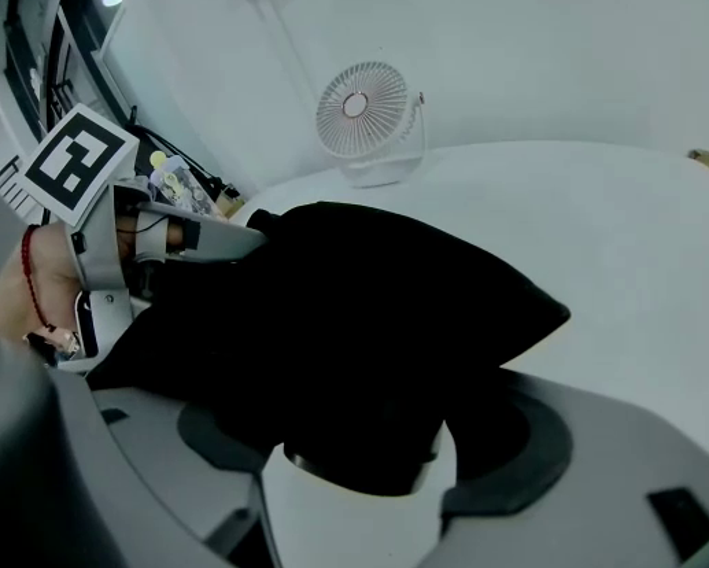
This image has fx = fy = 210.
Tell me how far into the scene the point at (x=407, y=174) sits, measured from the camera.
The estimated depth of the point at (x=407, y=174) from the camera is 280 mm.
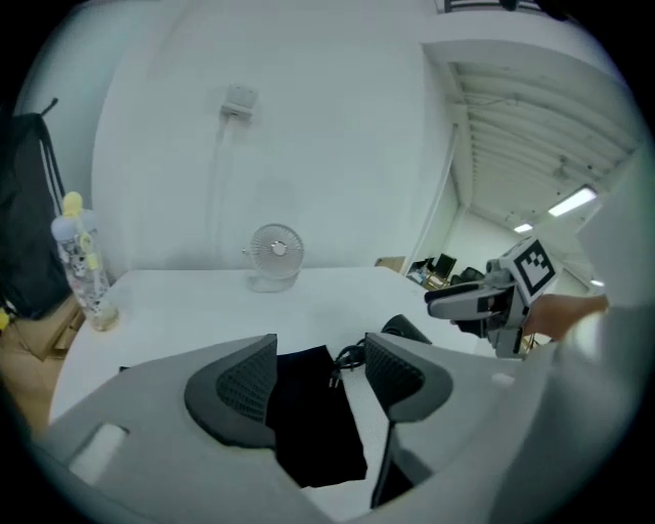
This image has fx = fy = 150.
Tell me how far into the scene the point at (x=368, y=150) sits, measured from the camera.
The estimated depth of the point at (x=368, y=150) from the camera is 631 mm.
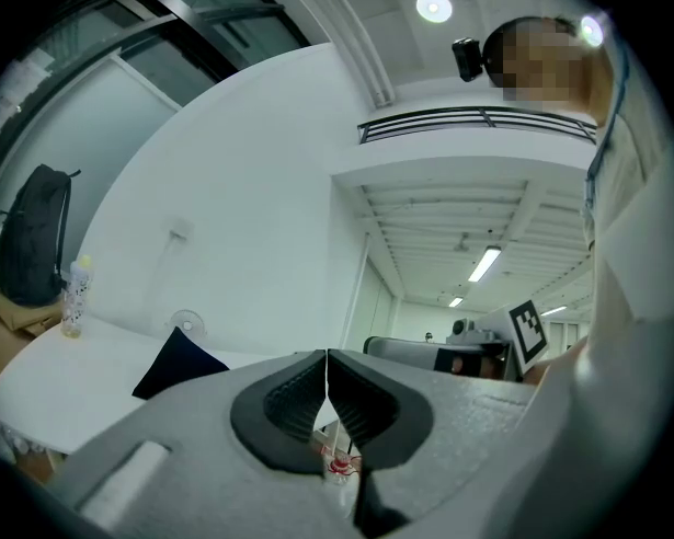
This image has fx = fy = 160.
Tell me how far into the scene the point at (x=397, y=321) sits, measured from the camera.
The estimated depth of the point at (x=397, y=321) from the camera is 4993 mm.
